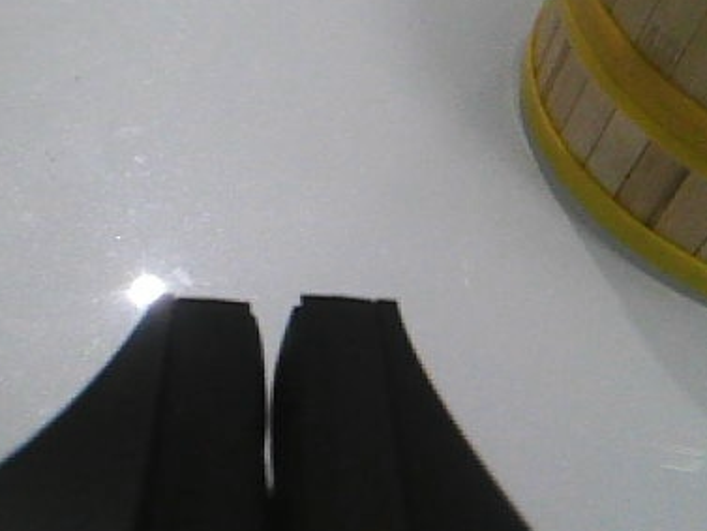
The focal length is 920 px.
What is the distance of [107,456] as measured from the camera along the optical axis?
8.0cm

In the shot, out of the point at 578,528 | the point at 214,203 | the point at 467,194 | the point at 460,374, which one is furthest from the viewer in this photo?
the point at 467,194

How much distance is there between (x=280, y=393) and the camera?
10.2cm

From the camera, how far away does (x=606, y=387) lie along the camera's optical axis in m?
0.34

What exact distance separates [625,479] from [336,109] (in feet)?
0.60

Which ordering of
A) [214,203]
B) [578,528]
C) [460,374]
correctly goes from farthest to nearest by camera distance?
[214,203], [460,374], [578,528]

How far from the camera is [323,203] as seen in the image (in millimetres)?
370

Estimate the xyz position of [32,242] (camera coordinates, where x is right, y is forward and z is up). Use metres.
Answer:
(-0.120, 0.336, 0.008)

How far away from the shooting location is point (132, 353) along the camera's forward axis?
0.322 ft

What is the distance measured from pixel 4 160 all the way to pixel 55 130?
2.5 cm

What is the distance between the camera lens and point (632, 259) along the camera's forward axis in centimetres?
37.7

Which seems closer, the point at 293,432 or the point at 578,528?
the point at 293,432

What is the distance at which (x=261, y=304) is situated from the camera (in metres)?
0.34

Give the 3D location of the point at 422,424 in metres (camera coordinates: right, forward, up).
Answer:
(0.006, 0.092, -0.015)

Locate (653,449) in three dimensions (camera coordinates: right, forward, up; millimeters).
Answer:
(100, 333, -61)

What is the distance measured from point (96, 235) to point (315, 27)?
15.5cm

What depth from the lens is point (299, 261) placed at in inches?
13.85

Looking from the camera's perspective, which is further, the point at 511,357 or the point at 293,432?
the point at 511,357

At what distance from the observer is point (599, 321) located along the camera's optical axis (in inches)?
14.14

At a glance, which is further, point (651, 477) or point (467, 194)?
point (467, 194)

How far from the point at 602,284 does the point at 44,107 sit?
9.33 inches

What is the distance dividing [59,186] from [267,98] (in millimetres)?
99

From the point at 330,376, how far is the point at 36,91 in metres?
0.32
